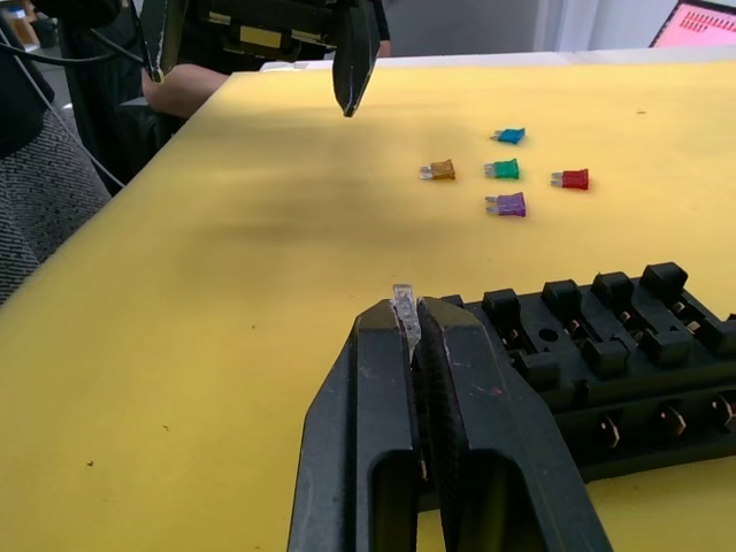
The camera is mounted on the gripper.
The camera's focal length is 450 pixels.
[request] Does the camera see point x=684, y=415 from a shorter distance than point x=523, y=404? Return a boolean.
[reply] false
[request] How far away from the viewer does point x=403, y=230 sit in mm? Digits only.
[reply] 220
[request] How far is point x=316, y=278 from me, looking through this camera in mm? Digits only.
[reply] 190
[request] Any idea how far point x=711, y=409 is from point x=436, y=201 in mm? Digits only.
[reply] 154
